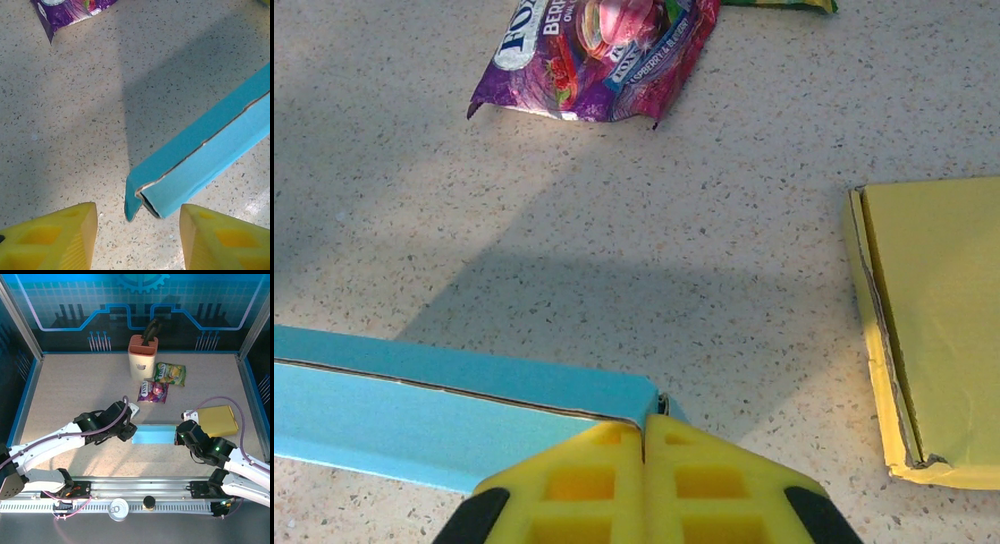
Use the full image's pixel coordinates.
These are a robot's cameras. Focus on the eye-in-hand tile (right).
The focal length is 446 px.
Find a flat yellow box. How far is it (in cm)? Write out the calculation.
Pixel: (939, 329)
Edge pixels: (922, 181), (922, 483)
Size in pixels = 483 - 181 = 302 px
Real size ≈ 14.1 cm
Depth = focal length × real size / size in pixels = 446 × 14.1 / 302 = 20.8 cm
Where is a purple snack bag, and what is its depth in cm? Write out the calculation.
Pixel: (598, 52)
Edge pixels: (488, 63), (695, 63)
Size in pixels = 695 - 488 = 207 px
Real size ≈ 13.9 cm
Depth = focal length × real size / size in pixels = 446 × 13.9 / 207 = 29.9 cm
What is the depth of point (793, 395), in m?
0.221
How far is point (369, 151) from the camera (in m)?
0.332
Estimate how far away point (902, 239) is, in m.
0.210
